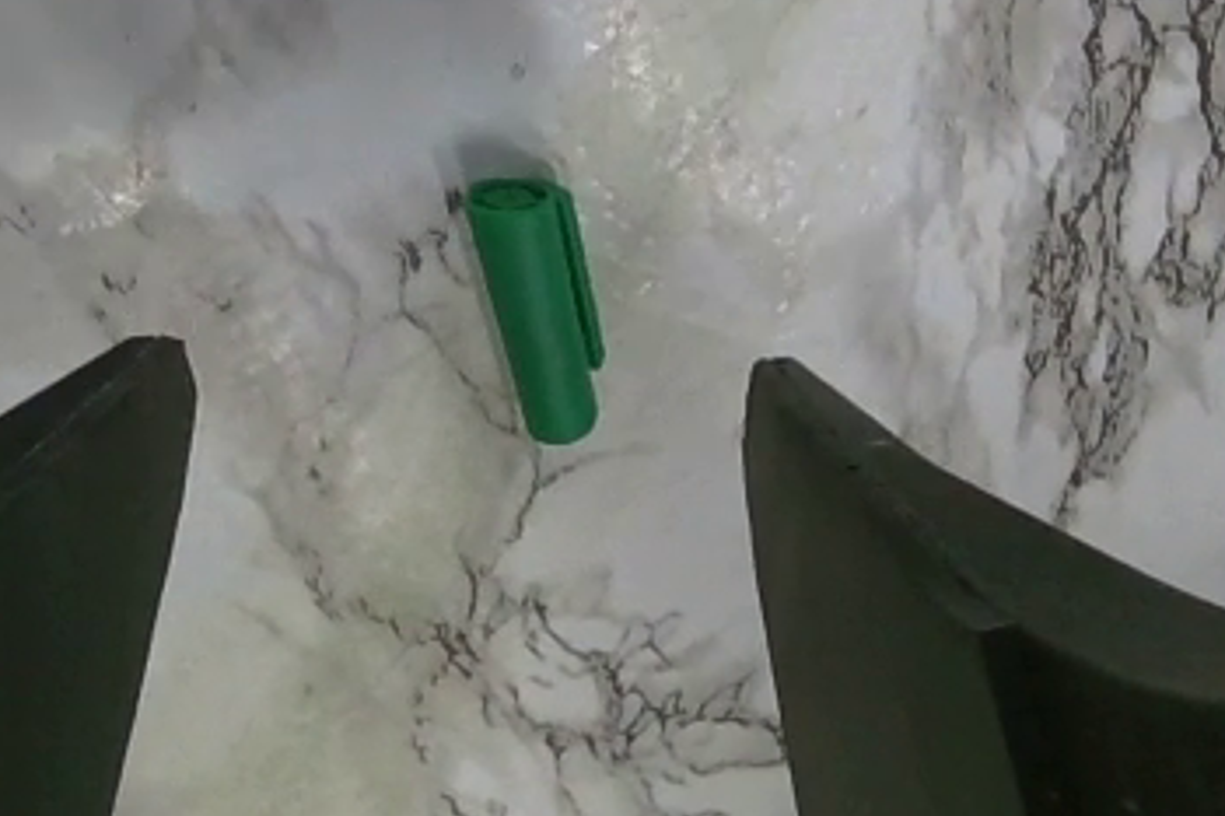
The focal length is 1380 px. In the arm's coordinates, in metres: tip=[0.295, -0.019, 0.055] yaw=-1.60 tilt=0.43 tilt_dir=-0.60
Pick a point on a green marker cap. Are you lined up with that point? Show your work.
Green marker cap: pixel (519, 215)
Going straight down, the gripper lands at: (386, 202)
Gap right in the picture ≈ 0.016 m
Gap up in the picture ≈ 0.001 m
Picture right, in the arm's axes = (cos(yaw), sin(yaw)) = (cos(-1.60), sin(-1.60)) = (-0.029, -1.000)
Picture up, in the arm's axes = (-sin(yaw), cos(yaw)) = (1.000, -0.029)
Move = gap right · picture right + gap up · picture up = 0.016 · (-0.029, -1.000) + 0.001 · (1.000, -0.029) = (0.001, -0.016) m
Target = tip + move = (0.295, -0.019) + (0.001, -0.016) = (0.296, -0.035) m
Length of the move = √(0.001² + (-0.016)²) = 0.016 m
Lined up (within 0.02 m)? 0.016 < 0.02, so yes
